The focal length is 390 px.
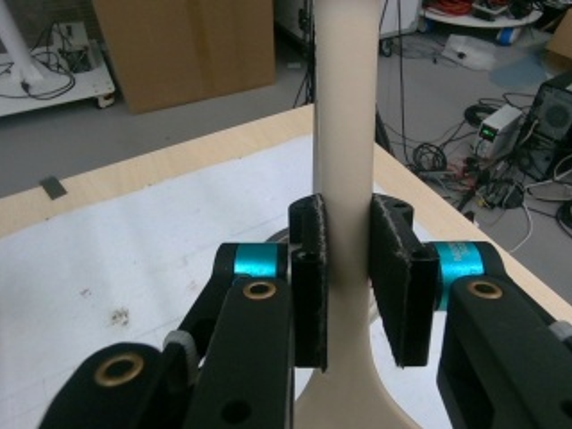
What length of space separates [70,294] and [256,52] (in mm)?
1713

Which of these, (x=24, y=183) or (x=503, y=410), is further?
(x=24, y=183)

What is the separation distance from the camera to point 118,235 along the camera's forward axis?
0.46m

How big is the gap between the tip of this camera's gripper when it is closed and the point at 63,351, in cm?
34.9

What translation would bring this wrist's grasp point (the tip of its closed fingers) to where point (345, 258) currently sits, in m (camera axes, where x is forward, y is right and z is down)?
(-0.006, 0.001, 0.006)

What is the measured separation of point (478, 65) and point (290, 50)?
3.605ft

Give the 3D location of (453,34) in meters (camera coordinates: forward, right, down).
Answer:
(2.396, 1.061, -1.142)

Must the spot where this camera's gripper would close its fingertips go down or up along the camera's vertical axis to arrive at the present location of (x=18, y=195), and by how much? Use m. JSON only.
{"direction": "up", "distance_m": 0.031}

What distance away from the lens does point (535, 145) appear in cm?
141.7

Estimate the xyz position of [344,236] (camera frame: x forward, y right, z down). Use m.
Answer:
(0.103, 0.016, 0.006)

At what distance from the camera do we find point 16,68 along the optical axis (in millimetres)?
1831

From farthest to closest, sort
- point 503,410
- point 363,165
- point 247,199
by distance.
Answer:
point 247,199 > point 363,165 > point 503,410

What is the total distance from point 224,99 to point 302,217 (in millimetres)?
1945

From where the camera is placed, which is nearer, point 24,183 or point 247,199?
point 247,199

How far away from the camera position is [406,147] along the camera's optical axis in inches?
65.26

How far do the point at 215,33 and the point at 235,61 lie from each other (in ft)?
0.53

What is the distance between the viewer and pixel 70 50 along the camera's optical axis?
188.1 cm

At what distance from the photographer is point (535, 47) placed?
2359 millimetres

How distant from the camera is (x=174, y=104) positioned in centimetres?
188.8

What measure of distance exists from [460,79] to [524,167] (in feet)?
2.68

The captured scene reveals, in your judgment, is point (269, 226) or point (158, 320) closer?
point (158, 320)

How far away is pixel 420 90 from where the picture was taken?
2008 millimetres

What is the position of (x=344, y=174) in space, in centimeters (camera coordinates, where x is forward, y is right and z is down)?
(9.7, 1.5, -1.0)

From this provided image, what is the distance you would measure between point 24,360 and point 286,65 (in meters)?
2.07

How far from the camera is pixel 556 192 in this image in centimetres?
141.9

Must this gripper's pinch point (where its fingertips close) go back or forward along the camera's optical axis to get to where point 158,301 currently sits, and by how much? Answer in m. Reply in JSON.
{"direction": "forward", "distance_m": 0.282}

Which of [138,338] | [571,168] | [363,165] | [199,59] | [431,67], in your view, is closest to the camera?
[363,165]
